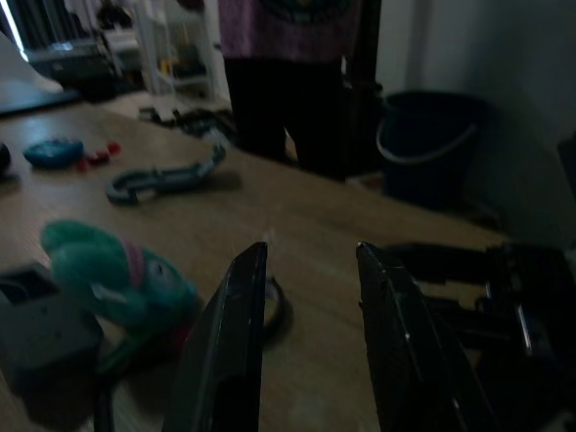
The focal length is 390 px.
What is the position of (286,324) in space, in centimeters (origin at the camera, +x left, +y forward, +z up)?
(0.1, 26.6, -7.4)

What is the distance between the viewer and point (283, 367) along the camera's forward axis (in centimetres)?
23.9

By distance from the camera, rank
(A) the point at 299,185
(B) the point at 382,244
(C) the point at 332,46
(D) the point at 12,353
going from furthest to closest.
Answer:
(C) the point at 332,46
(A) the point at 299,185
(B) the point at 382,244
(D) the point at 12,353

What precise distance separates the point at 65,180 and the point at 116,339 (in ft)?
0.963

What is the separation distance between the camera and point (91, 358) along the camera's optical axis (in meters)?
0.230

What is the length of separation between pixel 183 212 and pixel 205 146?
0.190 m

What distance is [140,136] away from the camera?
0.601 m

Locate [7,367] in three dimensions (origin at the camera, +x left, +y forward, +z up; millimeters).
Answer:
(153, 209, -83)

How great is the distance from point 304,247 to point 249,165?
0.174 metres

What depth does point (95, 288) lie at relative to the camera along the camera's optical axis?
0.666 feet

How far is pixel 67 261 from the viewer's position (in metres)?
0.200

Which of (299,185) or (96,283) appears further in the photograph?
(299,185)

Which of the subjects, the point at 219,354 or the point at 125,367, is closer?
the point at 219,354

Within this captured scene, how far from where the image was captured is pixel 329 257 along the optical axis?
1.061ft

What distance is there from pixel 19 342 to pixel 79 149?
37.5 cm

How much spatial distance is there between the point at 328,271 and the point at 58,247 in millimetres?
188

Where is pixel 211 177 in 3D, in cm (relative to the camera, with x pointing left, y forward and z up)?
(8.9, 45.1, 4.5)

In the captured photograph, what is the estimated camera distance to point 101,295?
20.3 centimetres

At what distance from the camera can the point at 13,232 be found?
0.377m

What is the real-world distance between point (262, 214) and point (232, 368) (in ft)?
1.039

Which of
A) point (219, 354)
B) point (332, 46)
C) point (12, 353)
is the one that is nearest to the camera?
point (219, 354)

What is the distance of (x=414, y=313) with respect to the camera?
0.252 ft

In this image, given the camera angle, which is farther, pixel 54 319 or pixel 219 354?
pixel 54 319
